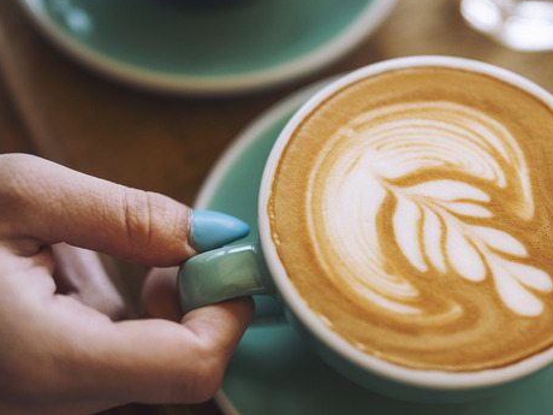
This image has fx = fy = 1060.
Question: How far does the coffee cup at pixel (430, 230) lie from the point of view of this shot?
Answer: That's 31.3 centimeters.

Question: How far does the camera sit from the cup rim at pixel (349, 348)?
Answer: Close to 29.3 centimeters.

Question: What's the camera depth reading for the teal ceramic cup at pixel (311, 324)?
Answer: 29.6 centimeters, roughly.

